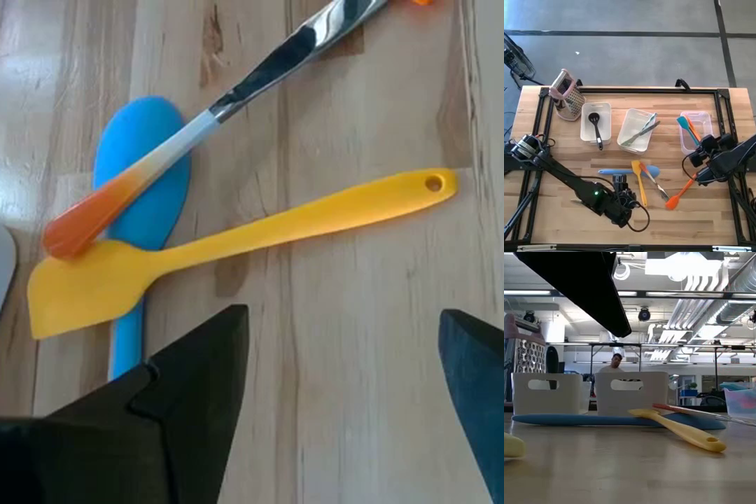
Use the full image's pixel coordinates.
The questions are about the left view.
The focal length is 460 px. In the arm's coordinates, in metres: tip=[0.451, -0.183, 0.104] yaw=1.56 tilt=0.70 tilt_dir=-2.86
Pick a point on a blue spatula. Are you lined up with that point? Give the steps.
Blue spatula: at (137, 231)
Where the gripper would land if lowered straight down: (375, 364)
Offset right in the picture ≈ -0.109 m
Offset up in the picture ≈ 0.064 m
Picture right, in the arm's axes = (cos(yaw), sin(yaw)) = (cos(1.56), sin(1.56)) = (0.011, 1.000)
Picture up, in the arm's axes = (-sin(yaw), cos(yaw)) = (-1.000, 0.011)
Move = offset right · picture right + offset up · picture up = -0.109 · (0.011, 1.000) + 0.064 · (-1.000, 0.011) = (-0.065, -0.108) m
New position = tip + move = (0.451, -0.183) + (-0.065, -0.108) = (0.386, -0.291) m
Length of the move = √((-0.065)² + (-0.108)²) = 0.126 m
Lined up (within 0.02 m)? 0.126 ≥ 0.02, so no
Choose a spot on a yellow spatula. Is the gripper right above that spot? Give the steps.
Yellow spatula: at (244, 242)
Where the gripper would land if lowered straight down: (375, 364)
Offset right in the picture ≈ -0.055 m
Offset up in the picture ≈ 0.053 m
Picture right, in the arm's axes = (cos(yaw), sin(yaw)) = (cos(1.56), sin(1.56)) = (0.011, 1.000)
Picture up, in the arm's axes = (-sin(yaw), cos(yaw)) = (-1.000, 0.011)
Move = offset right · picture right + offset up · picture up = -0.055 · (0.011, 1.000) + 0.053 · (-1.000, 0.011) = (-0.054, -0.054) m
New position = tip + move = (0.451, -0.183) + (-0.054, -0.054) = (0.397, -0.237) m
Length of the move = √((-0.054)² + (-0.054)²) = 0.076 m
Lined up (within 0.02 m)? 0.076 ≥ 0.02, so no
